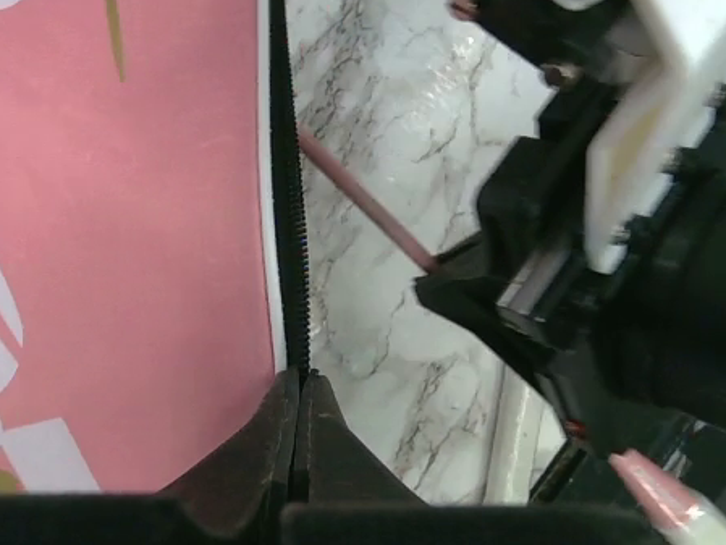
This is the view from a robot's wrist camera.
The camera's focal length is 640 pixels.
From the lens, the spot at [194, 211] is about 16 cm away.
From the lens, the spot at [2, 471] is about 18 cm away.
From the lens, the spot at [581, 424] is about 17 cm away.
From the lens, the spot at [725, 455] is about 46 cm away.
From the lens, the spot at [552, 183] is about 14 cm away.
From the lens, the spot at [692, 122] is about 14 cm away.
